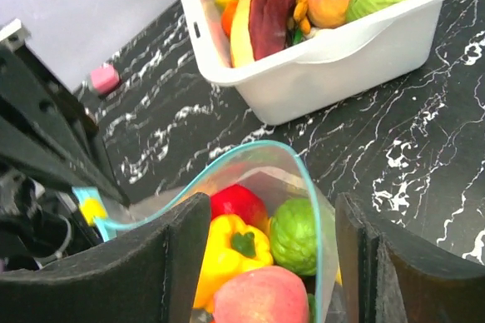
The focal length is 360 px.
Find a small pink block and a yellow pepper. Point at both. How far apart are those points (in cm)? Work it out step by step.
Small pink block: pixel (103, 75), depth ~ 65.7 cm
Yellow pepper: pixel (238, 251), depth ~ 29.8 cm
Difference in the image plane ~ 37.8 cm
Depth difference = 65.7 - 29.8 = 35.9 cm
Straight-line distance = sqrt(difference in the image plane**2 + depth difference**2) = sqrt(37.8**2 + 35.9**2) = 52.1 cm
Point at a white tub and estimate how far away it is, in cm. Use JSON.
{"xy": [375, 49], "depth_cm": 42.9}
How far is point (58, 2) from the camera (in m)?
0.628
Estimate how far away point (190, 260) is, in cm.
11.6
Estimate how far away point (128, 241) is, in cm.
9.4
